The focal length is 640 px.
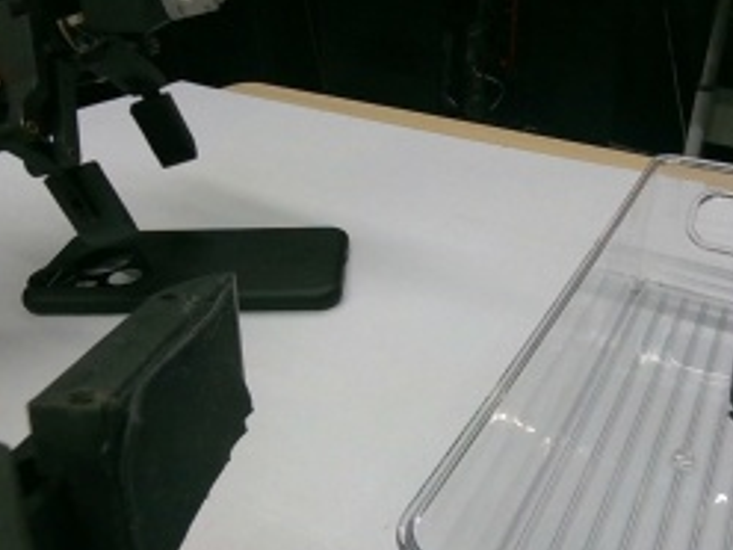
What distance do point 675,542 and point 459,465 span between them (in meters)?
0.11

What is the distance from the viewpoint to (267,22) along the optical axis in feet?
5.37

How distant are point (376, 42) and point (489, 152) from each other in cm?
130.3

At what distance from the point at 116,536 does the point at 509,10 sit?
7.146ft

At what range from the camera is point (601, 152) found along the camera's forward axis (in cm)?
56.6

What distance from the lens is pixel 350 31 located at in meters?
1.72

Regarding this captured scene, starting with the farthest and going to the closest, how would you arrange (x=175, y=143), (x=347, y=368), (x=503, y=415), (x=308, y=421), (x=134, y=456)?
(x=175, y=143), (x=347, y=368), (x=308, y=421), (x=503, y=415), (x=134, y=456)

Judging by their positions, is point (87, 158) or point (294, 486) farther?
point (87, 158)

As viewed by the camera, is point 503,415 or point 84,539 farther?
point 503,415

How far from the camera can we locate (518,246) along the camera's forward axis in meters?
0.38

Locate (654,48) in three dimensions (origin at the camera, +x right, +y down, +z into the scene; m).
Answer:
(0.804, -0.632, 1.705)

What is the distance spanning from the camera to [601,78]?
65.93 inches

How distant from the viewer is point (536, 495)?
228 mm

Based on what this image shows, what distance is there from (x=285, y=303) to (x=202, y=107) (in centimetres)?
37.9

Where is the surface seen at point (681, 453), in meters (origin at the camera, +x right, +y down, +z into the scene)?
(0.121, 0.069, 0.236)

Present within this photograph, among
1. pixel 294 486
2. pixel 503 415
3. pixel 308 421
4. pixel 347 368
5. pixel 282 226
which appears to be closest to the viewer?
pixel 503 415

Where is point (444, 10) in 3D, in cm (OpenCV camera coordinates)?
(20.5, -68.5, 164.0)

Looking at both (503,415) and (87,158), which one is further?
(87,158)

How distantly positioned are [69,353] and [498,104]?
1.99 metres

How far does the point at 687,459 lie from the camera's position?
9.22 inches

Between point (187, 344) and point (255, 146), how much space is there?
491 millimetres

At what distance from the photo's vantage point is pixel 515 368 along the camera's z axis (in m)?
0.17

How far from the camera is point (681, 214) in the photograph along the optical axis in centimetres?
31.2
